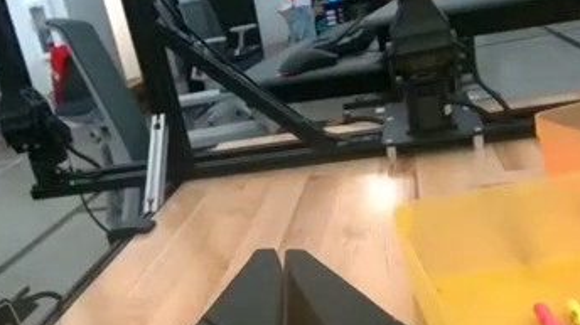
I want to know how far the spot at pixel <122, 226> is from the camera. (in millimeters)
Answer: Around 676 mm.
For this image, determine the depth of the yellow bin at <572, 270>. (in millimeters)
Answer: 433 mm.
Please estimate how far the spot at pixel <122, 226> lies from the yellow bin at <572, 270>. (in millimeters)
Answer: ~490 mm
